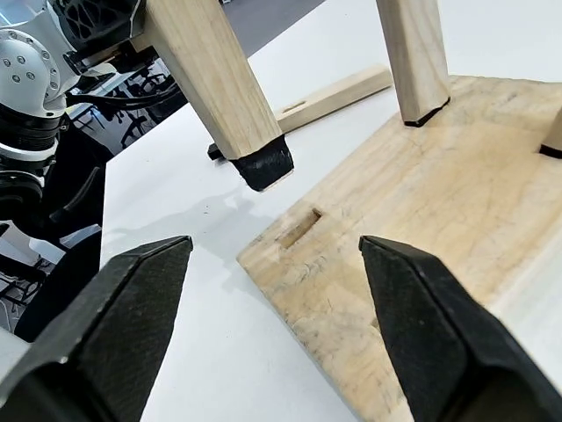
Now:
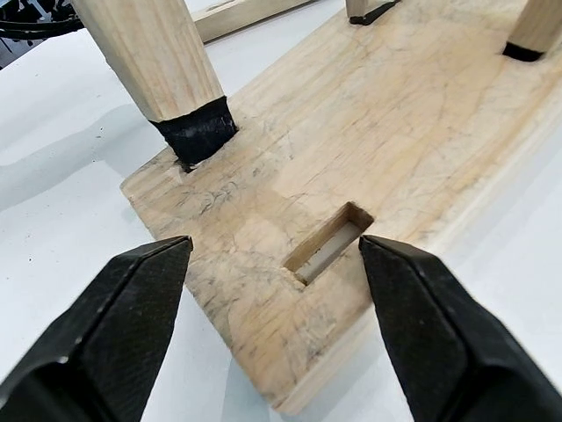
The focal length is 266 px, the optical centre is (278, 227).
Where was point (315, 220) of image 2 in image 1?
hidden
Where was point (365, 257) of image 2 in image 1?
on the gripper
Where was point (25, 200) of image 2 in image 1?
hidden
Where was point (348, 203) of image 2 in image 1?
hidden
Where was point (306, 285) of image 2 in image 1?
hidden
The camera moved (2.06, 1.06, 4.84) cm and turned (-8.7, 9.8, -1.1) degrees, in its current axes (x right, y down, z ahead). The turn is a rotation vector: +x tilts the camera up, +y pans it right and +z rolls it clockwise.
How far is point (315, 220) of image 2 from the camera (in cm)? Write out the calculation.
Same point in image 1: hidden, so can't triangulate
Estimated depth ~ 11.2 cm
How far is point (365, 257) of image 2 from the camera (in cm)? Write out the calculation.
Same point in image 1: it moves with the camera, so can't triangulate
Estimated depth ~ 9.2 cm
